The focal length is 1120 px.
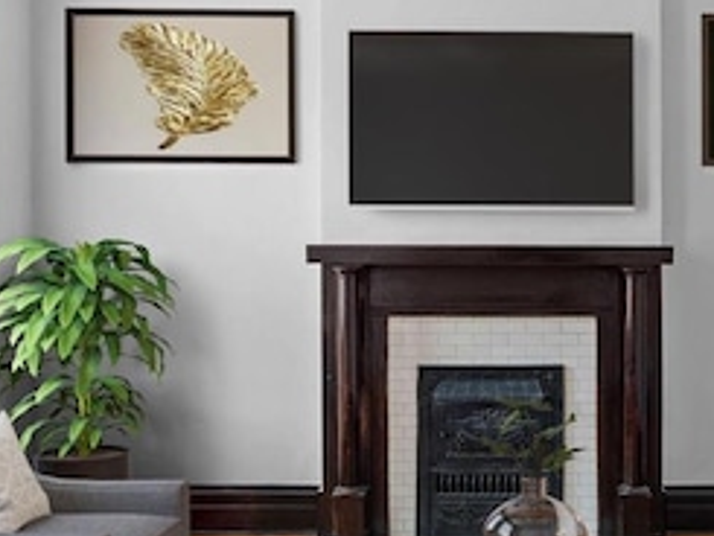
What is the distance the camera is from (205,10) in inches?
212

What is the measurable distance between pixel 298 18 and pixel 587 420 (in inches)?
90.0

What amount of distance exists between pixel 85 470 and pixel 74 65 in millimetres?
1884

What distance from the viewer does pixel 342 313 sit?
4.99m

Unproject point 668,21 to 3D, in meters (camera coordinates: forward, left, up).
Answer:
(5.08, -1.45, 1.15)

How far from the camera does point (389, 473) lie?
508 centimetres

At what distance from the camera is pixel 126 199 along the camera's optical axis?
5.44m

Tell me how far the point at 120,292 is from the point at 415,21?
1.75 metres

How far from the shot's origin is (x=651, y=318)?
16.1 ft

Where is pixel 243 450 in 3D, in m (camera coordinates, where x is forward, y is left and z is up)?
(5.39, 0.51, -0.85)

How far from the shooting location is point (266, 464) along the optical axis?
5383 millimetres

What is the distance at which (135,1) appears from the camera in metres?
5.42

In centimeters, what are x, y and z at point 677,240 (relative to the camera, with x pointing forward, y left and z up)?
(508, -149, 13)

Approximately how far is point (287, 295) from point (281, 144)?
704 millimetres

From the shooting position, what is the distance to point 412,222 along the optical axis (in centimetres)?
510

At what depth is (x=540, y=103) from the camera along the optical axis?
4.98 meters

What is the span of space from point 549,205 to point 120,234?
78.6 inches

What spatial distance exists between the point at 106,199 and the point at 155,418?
1041 mm
